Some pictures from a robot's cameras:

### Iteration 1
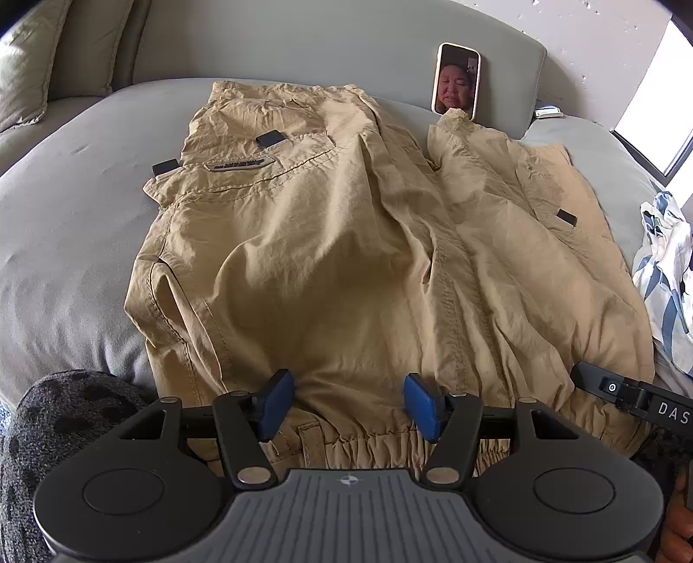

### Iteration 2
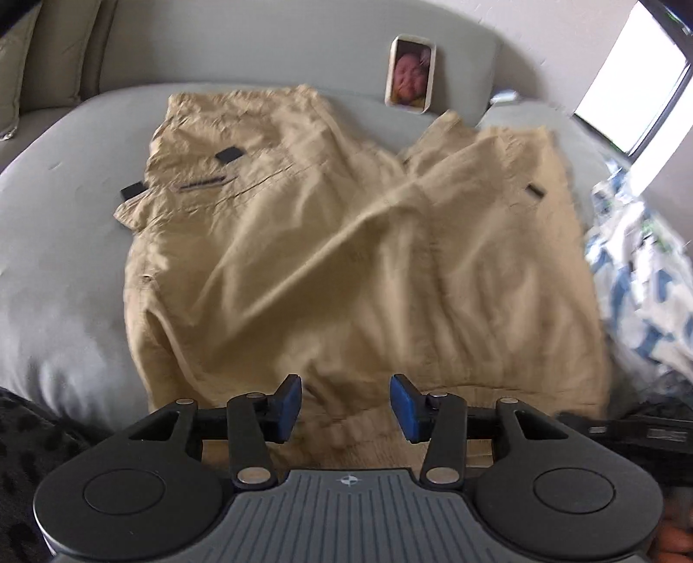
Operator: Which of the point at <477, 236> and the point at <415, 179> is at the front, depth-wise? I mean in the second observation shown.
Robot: The point at <477, 236>.
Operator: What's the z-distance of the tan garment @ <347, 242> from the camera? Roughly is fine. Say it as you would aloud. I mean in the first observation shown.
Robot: Eighteen centimetres.

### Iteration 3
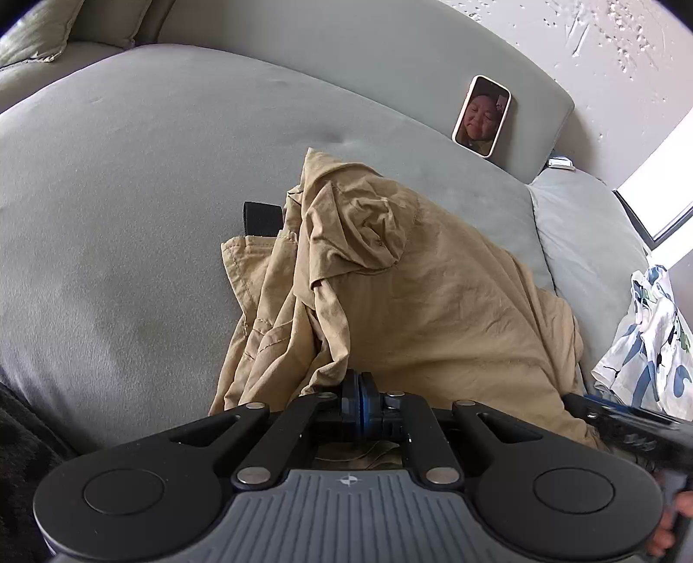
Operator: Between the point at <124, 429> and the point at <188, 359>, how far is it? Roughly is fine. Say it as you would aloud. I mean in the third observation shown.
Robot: Five centimetres.
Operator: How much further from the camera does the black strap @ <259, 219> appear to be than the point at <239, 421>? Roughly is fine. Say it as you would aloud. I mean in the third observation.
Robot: Fourteen centimetres.

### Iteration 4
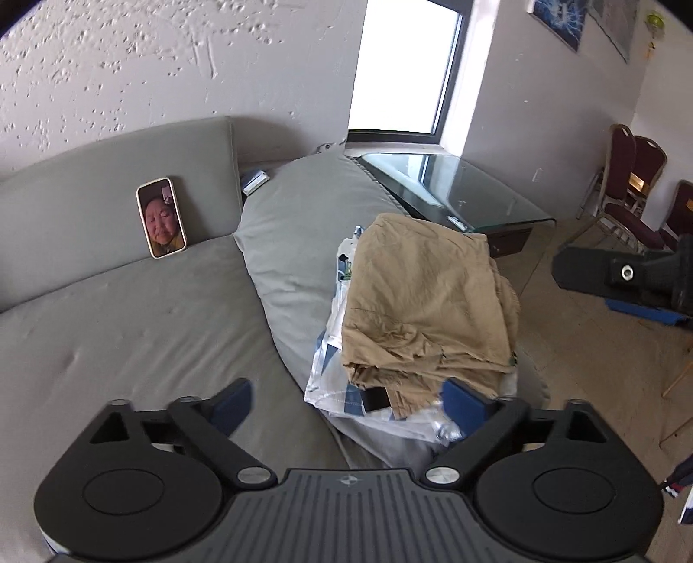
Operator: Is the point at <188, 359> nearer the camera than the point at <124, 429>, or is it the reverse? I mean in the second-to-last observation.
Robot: The point at <124, 429>.
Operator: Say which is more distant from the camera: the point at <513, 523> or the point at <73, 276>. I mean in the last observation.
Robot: The point at <73, 276>.
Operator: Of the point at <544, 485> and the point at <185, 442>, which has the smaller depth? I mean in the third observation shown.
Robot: The point at <544, 485>.
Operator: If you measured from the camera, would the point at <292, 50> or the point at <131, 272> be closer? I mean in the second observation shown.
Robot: The point at <131, 272>.
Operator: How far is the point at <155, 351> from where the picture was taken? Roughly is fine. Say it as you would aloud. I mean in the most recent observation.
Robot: Forty-five centimetres.
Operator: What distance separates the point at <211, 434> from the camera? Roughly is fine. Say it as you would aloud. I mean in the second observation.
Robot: Nine centimetres.
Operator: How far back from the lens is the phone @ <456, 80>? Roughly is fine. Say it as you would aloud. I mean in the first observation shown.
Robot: Forty-nine centimetres.
